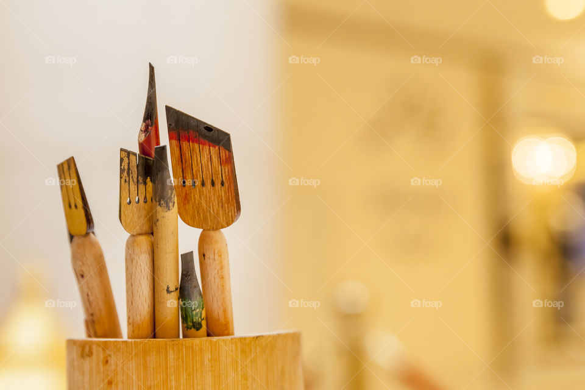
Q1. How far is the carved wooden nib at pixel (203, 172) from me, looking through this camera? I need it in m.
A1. approx. 0.301 m

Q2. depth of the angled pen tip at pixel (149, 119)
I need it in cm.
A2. approx. 31.5 cm

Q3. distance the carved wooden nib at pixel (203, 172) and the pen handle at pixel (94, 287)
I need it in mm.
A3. approx. 70 mm

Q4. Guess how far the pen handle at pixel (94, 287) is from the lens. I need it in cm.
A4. approx. 31.0 cm

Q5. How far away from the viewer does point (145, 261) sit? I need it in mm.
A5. approx. 302 mm

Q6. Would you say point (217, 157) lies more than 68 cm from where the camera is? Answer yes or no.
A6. no

